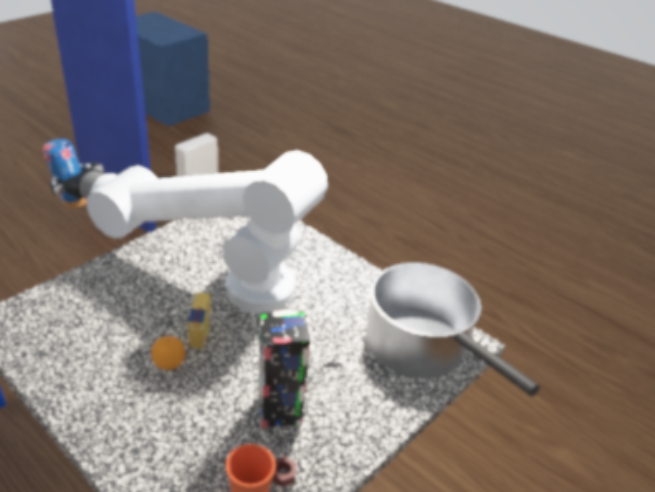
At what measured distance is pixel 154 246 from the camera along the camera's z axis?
4.669 ft

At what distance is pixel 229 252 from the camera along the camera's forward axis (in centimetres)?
122.6

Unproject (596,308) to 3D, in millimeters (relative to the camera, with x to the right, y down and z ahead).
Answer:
(1067, 256, 2625)

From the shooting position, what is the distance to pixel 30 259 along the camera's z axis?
2.54 meters

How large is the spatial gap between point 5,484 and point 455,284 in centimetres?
141.2

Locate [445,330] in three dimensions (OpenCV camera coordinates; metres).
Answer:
(0.233, 0.171, 1.286)

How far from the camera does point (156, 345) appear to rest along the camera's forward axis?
1111mm

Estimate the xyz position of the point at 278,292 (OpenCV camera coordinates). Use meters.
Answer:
(-0.102, 0.096, 1.283)

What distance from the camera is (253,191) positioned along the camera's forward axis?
1.11 metres

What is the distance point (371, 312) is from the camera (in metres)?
1.19

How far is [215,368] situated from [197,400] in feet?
0.26

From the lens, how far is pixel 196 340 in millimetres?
1171

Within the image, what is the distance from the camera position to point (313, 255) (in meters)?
1.45

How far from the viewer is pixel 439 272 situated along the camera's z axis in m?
1.27

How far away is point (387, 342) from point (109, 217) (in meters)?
0.61

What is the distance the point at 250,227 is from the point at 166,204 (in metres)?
0.17
